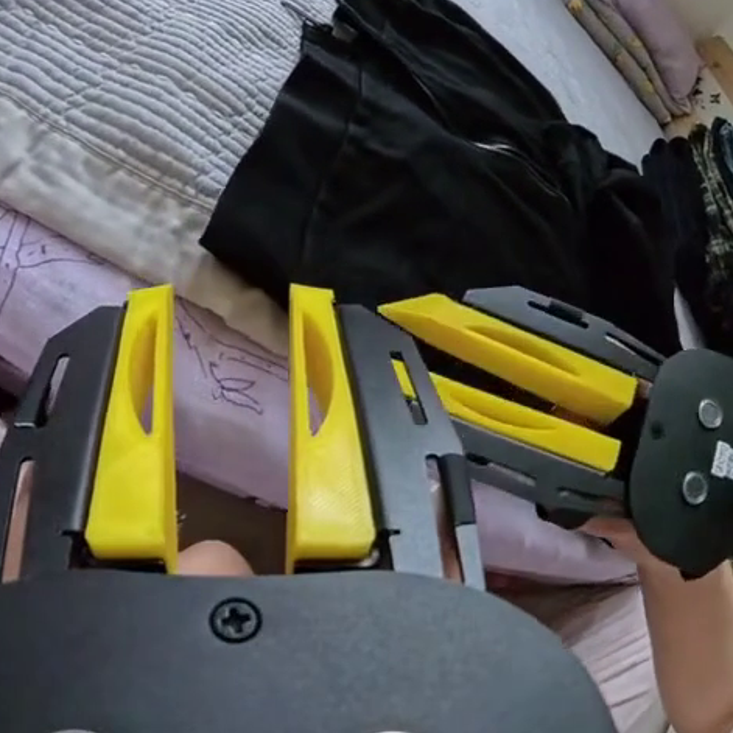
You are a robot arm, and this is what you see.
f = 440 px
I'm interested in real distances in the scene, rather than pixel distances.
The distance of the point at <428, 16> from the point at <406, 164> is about 0.22 m.
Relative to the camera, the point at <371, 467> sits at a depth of 0.08 m.
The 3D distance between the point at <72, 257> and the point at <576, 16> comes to 1.97 m.
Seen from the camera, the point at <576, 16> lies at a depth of 1.30 m.
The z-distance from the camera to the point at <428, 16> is 0.36 m.
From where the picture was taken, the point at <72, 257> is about 0.18 m away.
